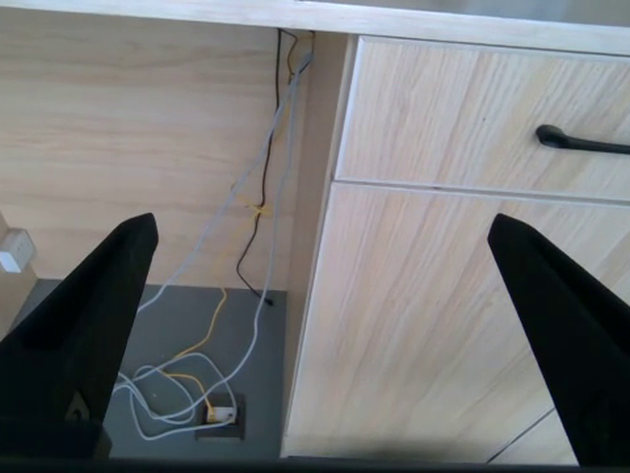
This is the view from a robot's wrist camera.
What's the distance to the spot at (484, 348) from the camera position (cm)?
It's roughly 56.4 centimeters from the lens.
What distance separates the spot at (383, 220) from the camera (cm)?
The camera is 41.3 centimeters from the spot at (383, 220).
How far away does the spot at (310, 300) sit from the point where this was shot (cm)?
Approximately 50.1 centimeters.
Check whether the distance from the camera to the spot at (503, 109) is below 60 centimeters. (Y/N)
Y
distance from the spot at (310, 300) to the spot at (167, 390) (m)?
Around 0.683 meters, point to point.
